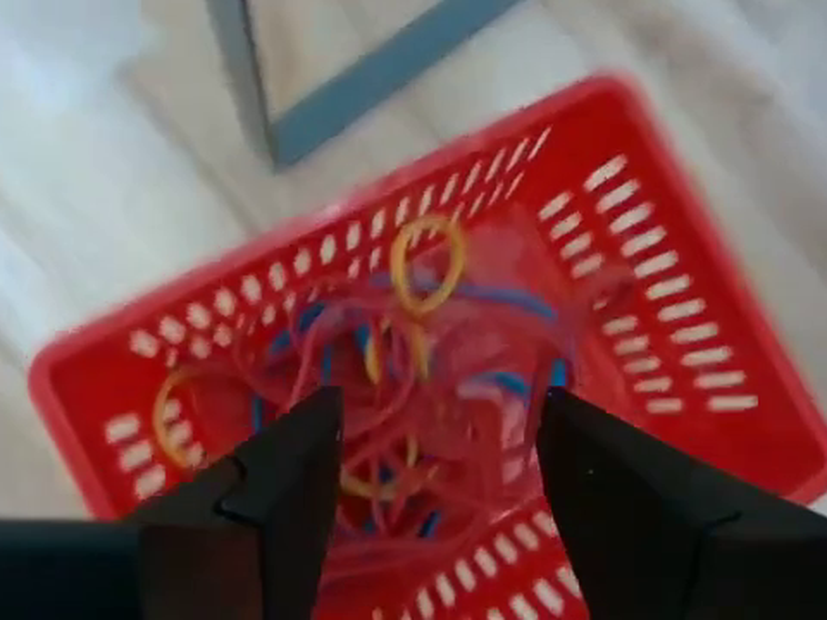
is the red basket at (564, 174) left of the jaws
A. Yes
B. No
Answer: B
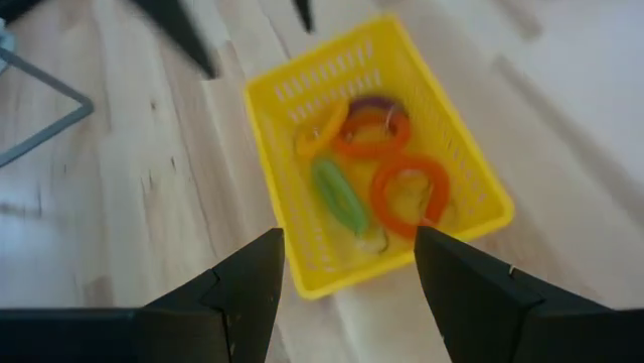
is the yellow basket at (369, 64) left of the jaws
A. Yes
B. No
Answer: B
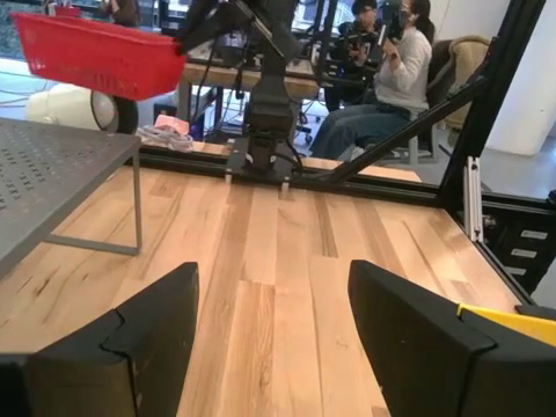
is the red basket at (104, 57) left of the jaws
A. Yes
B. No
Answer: A
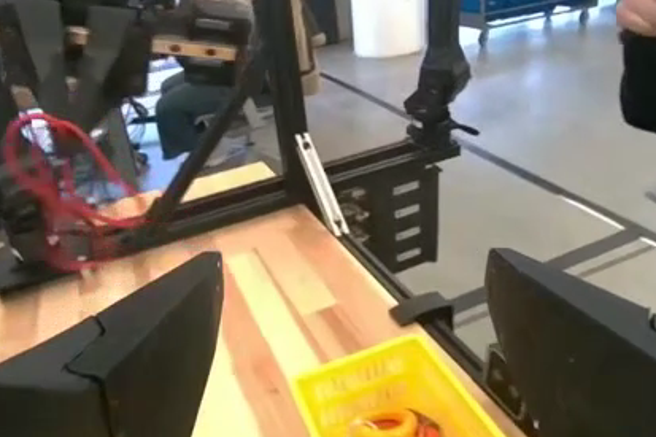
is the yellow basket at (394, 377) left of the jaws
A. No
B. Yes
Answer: A
